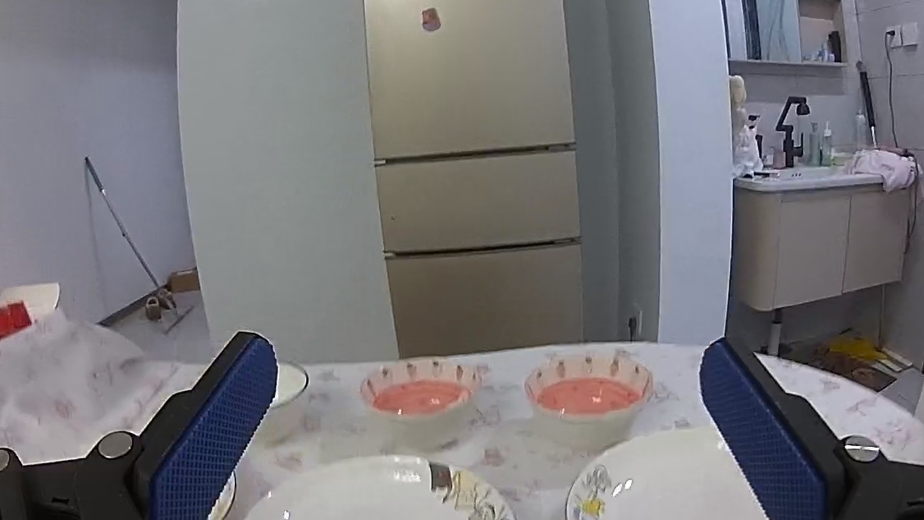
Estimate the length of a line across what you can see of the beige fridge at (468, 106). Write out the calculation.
Real span ≈ 51.4 cm
Edges: (372, 114), (571, 99)
Span in pixels = sqrt((571 - 372)^2 + (114 - 99)^2) = 200 px
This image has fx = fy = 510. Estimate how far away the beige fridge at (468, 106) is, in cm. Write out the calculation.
Distance from the camera = focal length * real span / span in pixels = 510 * 51.4 / 200 = 131.1 cm
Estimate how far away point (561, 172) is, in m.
1.295
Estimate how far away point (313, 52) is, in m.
1.751
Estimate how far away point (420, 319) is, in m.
1.339
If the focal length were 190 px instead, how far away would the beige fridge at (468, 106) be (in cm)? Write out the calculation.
Distance from the camera = focal length * real span / span in pixels = 190 * 51.4 / 200 = 48.8 cm
